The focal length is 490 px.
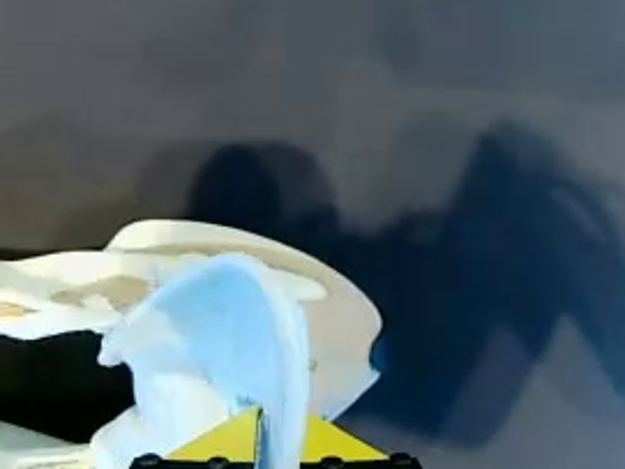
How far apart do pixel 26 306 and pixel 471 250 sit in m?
0.22

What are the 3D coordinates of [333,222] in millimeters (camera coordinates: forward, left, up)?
(238, -10, 6)

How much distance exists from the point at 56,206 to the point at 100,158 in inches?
1.25

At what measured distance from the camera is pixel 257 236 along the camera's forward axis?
0.696 feet

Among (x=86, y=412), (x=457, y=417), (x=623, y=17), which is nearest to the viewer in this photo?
(x=86, y=412)

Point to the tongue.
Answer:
[201,343]

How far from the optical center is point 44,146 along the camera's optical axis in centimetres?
20.5

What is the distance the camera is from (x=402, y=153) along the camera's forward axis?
9.61 inches

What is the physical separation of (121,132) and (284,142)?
0.258 ft

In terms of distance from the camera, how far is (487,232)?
25.7 centimetres

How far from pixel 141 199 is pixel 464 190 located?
0.17 meters

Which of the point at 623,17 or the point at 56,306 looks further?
the point at 623,17

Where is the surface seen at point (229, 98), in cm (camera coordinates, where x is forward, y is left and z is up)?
(22.4, 3.9, 6.5)

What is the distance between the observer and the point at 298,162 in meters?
0.23

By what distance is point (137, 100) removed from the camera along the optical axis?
21.4 centimetres

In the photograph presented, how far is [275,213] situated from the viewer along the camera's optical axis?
9.10 inches

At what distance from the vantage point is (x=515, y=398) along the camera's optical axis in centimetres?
26.8

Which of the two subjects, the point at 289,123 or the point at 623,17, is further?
the point at 623,17
